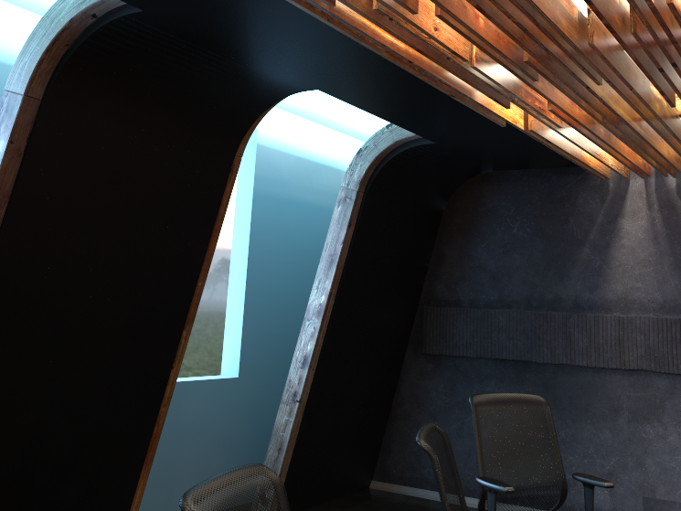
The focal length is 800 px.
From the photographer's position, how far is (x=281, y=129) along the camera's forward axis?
7.84 metres

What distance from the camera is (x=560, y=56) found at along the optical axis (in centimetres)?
387

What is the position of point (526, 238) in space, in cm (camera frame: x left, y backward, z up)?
(-176, -769, 17)

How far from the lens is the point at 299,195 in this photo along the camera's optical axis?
8123mm

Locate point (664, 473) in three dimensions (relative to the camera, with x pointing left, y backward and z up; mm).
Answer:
(-2639, -6967, -1745)

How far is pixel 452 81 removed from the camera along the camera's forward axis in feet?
14.5

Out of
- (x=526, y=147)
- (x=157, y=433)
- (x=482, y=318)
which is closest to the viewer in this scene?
(x=157, y=433)

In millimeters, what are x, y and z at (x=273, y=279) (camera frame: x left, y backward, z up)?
(631, -7796, -214)

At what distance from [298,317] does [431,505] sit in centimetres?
207

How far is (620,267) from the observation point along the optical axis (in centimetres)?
722

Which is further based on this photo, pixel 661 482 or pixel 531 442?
pixel 661 482

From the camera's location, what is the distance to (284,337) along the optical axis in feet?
26.1

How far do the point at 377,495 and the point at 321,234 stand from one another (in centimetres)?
252

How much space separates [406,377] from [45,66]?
523 cm

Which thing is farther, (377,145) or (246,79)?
(377,145)

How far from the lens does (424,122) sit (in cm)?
584

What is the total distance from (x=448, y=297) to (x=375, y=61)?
4069mm

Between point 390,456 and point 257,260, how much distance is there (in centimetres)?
236

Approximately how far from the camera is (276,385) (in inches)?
310

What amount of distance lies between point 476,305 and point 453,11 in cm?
496

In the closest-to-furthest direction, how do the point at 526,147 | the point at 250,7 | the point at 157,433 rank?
1. the point at 250,7
2. the point at 157,433
3. the point at 526,147

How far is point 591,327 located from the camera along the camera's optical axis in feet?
24.0

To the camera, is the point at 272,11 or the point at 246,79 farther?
the point at 246,79
